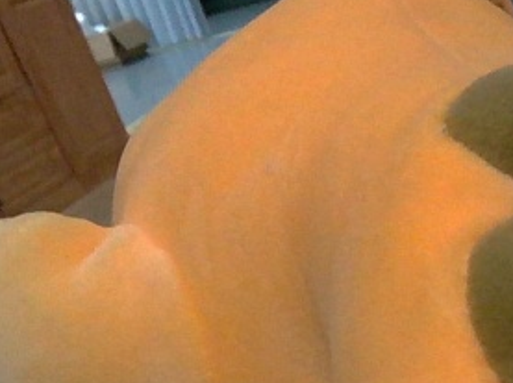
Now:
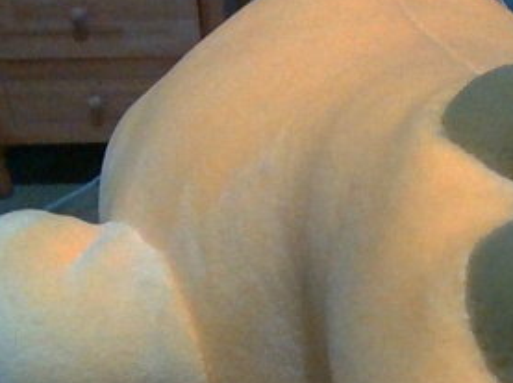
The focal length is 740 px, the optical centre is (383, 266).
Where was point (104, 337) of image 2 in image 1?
moved
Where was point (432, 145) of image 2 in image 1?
moved
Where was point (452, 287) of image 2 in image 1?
moved
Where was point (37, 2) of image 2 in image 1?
hidden
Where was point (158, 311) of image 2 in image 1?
moved
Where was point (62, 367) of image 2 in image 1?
moved
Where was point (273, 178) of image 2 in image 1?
moved
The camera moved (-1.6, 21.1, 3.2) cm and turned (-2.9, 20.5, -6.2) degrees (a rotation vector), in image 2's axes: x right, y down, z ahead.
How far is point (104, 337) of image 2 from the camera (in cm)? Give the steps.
In image 1: it moved, so can't triangulate
Estimated depth ≈ 11.6 cm
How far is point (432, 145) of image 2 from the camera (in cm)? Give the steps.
In image 1: it moved, so can't triangulate
Estimated depth ≈ 7.2 cm
